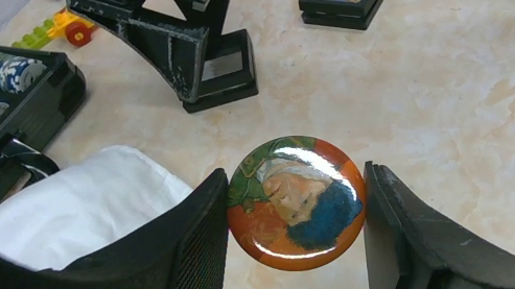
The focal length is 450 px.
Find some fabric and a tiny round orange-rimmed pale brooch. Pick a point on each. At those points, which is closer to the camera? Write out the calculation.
Fabric: pixel (78, 210), depth ~ 29.6 cm
Tiny round orange-rimmed pale brooch: pixel (297, 192), depth ~ 13.4 cm
Depths: 13.4 < 29.6
Closer: tiny round orange-rimmed pale brooch
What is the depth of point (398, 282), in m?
0.098
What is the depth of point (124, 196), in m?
0.315
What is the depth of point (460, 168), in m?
0.307
